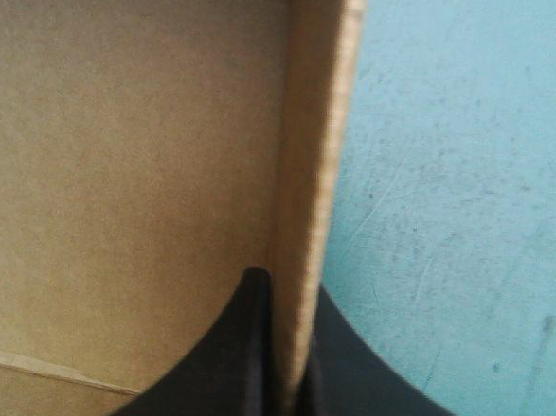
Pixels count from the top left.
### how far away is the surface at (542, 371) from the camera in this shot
26.9 cm

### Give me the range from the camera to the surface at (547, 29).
27.4 cm

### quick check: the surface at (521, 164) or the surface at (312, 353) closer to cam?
the surface at (312, 353)

